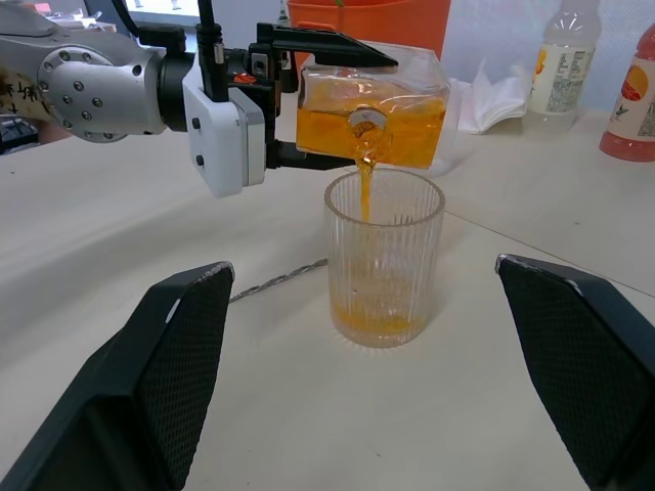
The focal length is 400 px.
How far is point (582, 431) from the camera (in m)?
0.071
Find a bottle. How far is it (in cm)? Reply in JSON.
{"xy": [571, 33], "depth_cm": 47.7}
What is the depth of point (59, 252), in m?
0.347
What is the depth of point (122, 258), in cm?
33.8
